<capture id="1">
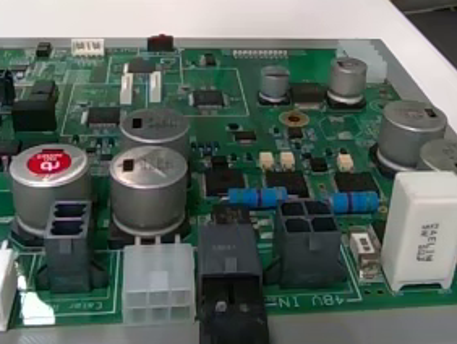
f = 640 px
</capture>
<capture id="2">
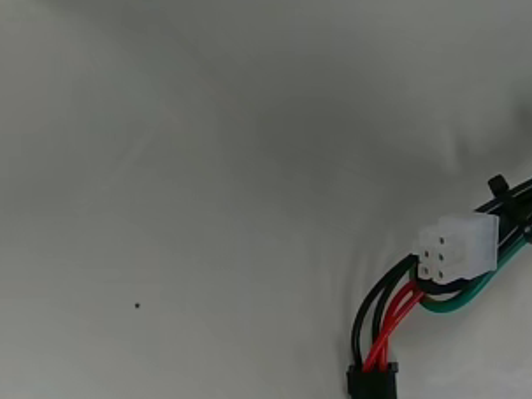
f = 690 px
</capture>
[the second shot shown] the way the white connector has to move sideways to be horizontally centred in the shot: left.
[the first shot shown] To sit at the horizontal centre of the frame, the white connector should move right.
